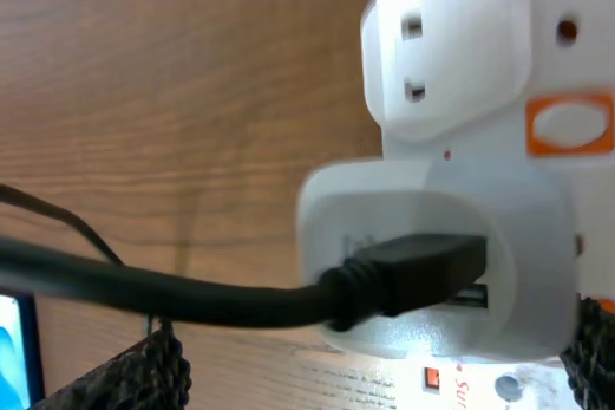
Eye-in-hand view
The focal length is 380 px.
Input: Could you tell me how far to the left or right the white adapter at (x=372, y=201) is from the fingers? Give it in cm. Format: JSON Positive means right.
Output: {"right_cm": 0.3}
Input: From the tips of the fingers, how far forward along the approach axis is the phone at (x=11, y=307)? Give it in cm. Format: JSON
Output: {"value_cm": 16.2}
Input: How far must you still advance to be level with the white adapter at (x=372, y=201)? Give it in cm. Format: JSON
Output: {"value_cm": 1.0}
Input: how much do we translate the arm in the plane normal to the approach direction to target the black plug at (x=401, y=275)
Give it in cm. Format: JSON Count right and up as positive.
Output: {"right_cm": 0.6, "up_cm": 4.1}
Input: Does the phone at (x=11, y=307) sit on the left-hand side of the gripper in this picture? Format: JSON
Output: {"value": true}
